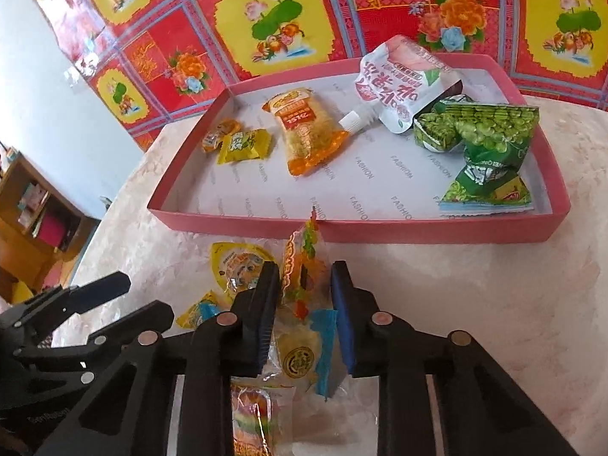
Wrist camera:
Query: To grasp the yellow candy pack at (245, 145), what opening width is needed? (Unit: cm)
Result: 2.4 cm
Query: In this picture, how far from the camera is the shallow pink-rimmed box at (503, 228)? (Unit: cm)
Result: 10.1 cm
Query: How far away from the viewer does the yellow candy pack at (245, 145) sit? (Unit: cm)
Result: 20.8 cm
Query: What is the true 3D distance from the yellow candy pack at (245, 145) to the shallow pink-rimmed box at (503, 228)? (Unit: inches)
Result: 7.5 in
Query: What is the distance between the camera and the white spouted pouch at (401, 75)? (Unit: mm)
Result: 173 mm
